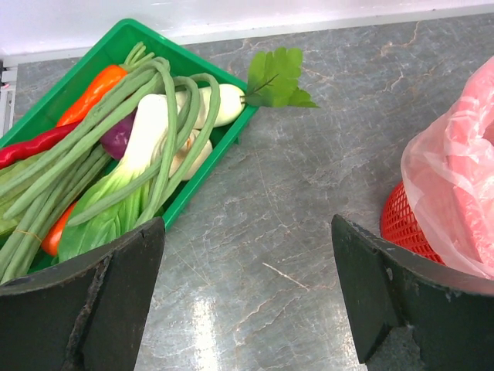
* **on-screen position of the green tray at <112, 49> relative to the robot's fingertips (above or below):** Above.
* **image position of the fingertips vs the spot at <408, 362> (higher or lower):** Higher.
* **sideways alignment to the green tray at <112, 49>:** 7.8 in to the left.
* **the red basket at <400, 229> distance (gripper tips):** 10.2 in.
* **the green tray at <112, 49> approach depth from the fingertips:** 14.0 in.
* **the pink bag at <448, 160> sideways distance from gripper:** 5.5 in to the right.
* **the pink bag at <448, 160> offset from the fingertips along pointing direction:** 2.6 in.
